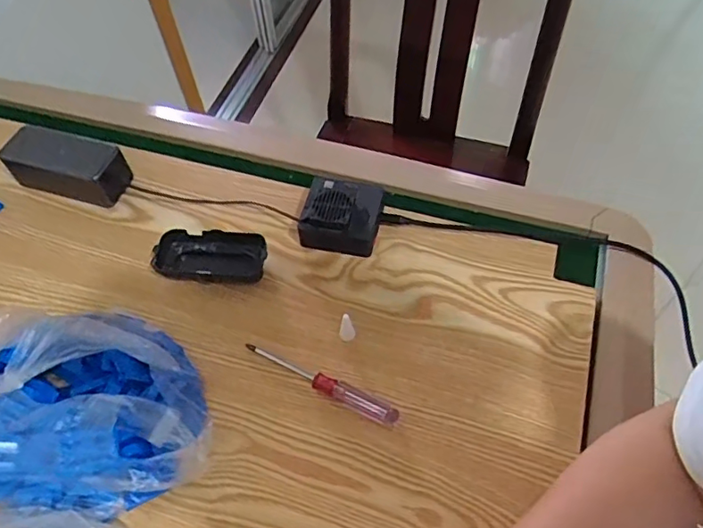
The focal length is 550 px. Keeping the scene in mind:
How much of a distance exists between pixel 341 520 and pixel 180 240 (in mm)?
314

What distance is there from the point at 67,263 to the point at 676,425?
570mm

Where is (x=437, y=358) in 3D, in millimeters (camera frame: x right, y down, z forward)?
(79, 86, 506)

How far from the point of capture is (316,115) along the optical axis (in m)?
1.734

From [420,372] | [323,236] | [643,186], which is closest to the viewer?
[420,372]

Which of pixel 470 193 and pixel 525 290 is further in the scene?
pixel 470 193

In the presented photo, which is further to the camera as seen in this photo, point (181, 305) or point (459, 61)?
point (459, 61)

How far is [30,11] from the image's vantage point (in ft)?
2.802

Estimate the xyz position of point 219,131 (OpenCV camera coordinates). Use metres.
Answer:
(-0.167, -0.167, 0.701)

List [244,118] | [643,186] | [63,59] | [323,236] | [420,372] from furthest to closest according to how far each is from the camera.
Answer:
[244,118] → [643,186] → [63,59] → [323,236] → [420,372]

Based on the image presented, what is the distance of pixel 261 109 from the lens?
1694 mm

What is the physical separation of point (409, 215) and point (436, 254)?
0.057 meters

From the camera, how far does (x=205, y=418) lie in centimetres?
46.6

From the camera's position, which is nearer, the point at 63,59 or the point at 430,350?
the point at 430,350

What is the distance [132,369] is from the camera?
482 millimetres

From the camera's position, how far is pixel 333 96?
1.113 meters

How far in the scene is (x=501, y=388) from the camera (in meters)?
0.485

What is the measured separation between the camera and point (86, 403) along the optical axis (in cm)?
44.0

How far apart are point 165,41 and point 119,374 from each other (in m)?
1.005

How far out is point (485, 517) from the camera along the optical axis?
42.9cm

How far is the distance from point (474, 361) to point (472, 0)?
2.386 ft

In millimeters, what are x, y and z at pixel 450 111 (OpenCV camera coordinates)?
(196, -303, 1105)

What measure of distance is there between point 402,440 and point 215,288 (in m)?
0.235
